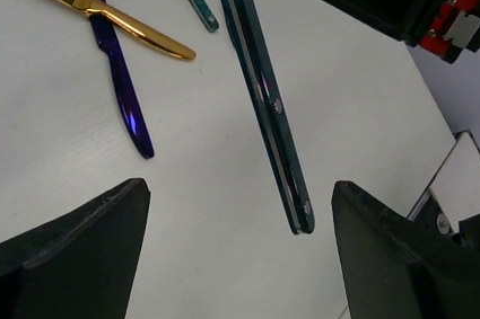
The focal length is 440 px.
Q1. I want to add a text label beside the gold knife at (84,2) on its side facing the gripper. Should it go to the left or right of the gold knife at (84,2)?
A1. right

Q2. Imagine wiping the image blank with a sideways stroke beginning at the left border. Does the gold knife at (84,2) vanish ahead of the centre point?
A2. yes

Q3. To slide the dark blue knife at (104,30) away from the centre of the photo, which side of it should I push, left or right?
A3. right

